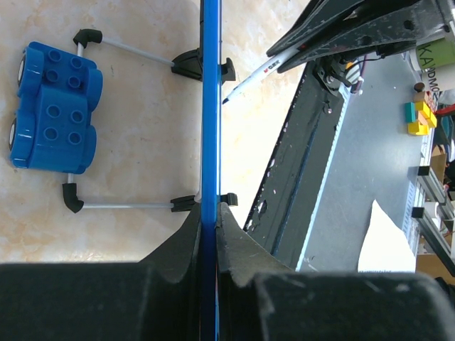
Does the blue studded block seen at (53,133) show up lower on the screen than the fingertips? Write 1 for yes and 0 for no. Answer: 0.
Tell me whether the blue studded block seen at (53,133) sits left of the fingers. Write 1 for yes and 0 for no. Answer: 1
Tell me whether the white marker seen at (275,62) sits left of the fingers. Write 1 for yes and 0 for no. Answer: 0
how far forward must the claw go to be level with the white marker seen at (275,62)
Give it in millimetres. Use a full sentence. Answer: The along-axis distance from the fingertips to the white marker seen at (275,62) works out to 159 millimetres.
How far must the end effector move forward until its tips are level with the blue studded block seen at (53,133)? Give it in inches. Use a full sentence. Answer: Measured along the approach axis, the fingertips are short of the blue studded block seen at (53,133) by 3.0 inches.
